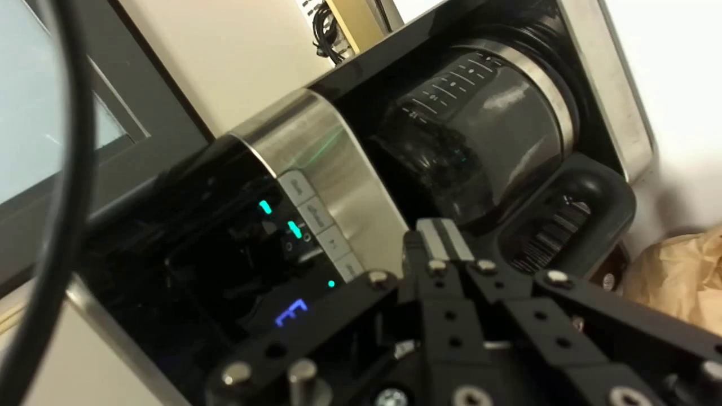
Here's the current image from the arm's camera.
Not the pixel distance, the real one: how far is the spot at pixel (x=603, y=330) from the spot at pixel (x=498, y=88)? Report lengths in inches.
around 7.9 in

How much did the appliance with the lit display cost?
The photo can't show what it cost.

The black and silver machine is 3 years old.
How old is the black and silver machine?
3 years old

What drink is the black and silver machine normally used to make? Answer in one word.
Coffee

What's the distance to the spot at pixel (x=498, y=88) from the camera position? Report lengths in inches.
around 10.8 in

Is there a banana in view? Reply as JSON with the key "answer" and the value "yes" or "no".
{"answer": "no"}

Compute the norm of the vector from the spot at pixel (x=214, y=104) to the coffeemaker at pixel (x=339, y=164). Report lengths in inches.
around 15.6 in

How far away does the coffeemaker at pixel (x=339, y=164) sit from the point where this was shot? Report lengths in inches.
around 7.8 in

